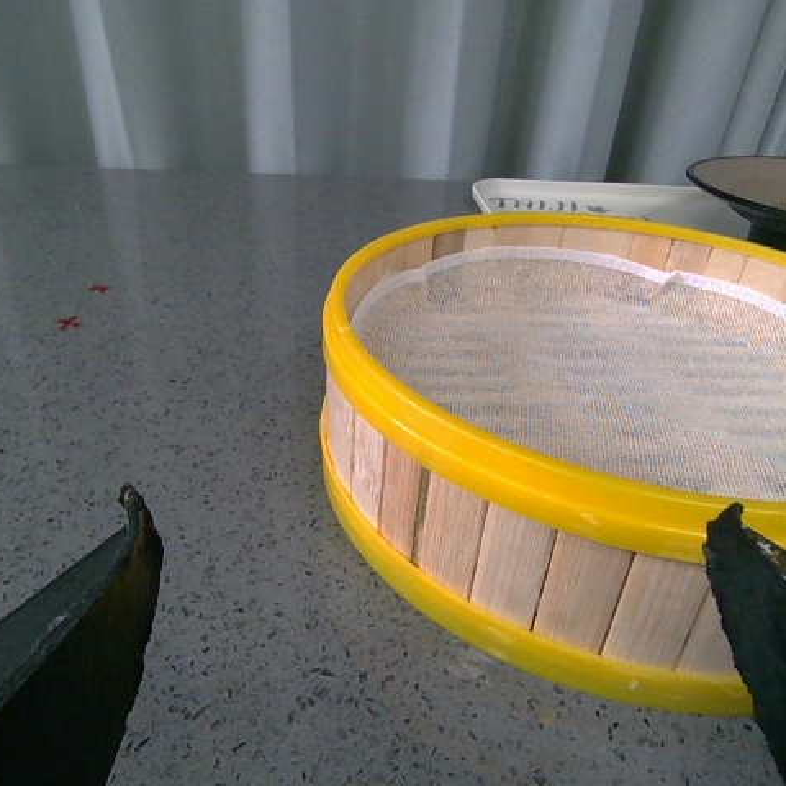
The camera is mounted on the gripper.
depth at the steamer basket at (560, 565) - 160 millimeters
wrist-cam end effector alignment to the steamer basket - 38 millimeters right, then 45 millimeters down
